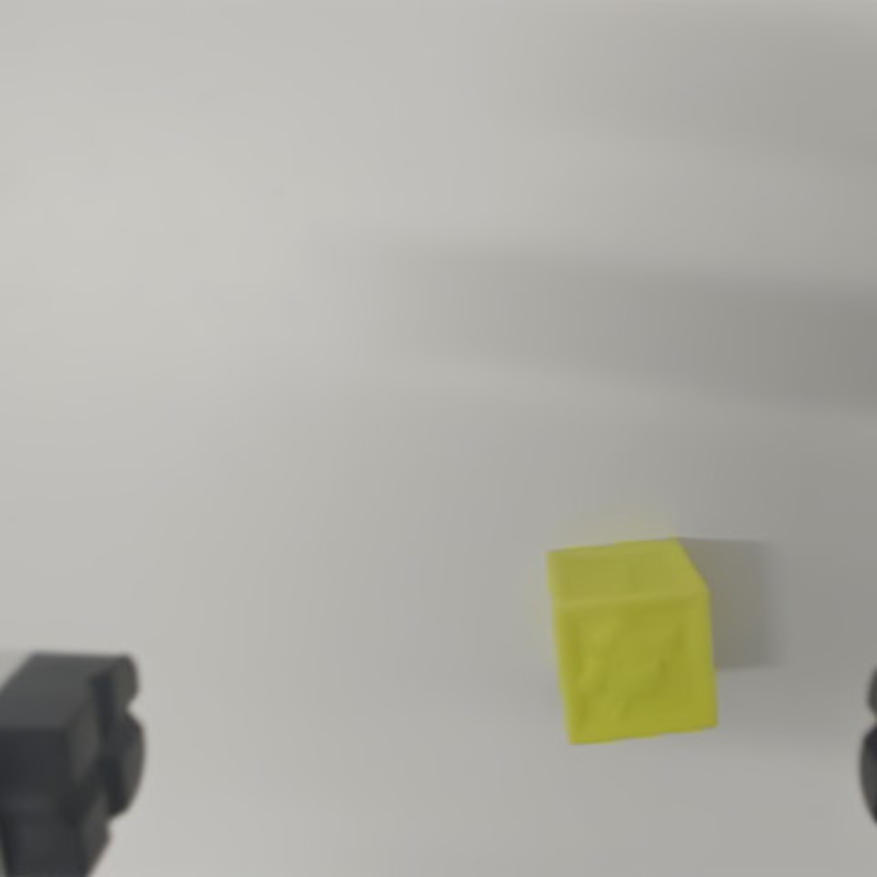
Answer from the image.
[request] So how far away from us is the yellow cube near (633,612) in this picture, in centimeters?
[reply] 32.1 centimeters
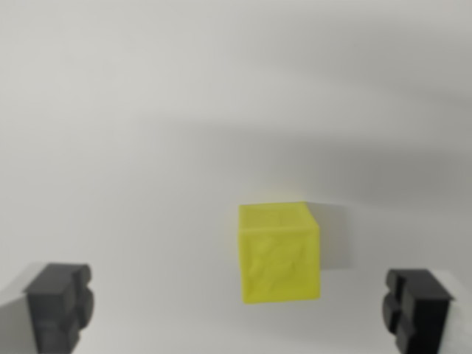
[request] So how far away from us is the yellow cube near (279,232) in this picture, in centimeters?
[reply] 24.5 centimeters
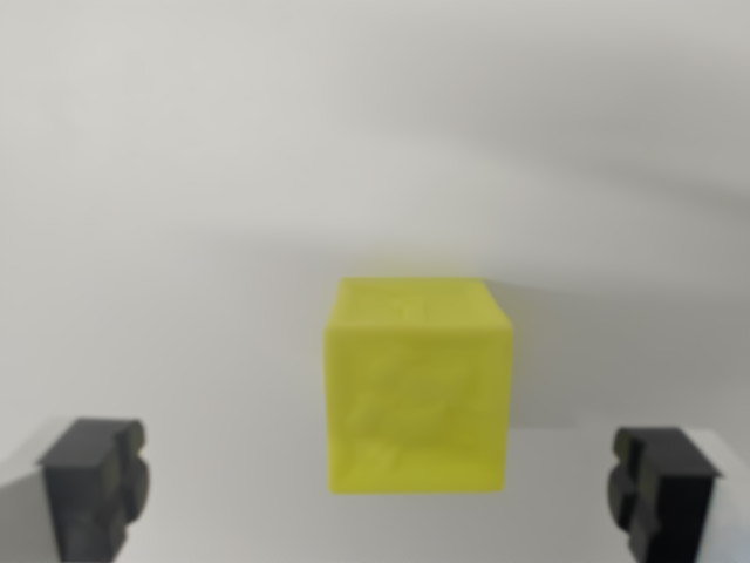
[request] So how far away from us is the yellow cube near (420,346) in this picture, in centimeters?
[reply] 16.8 centimeters
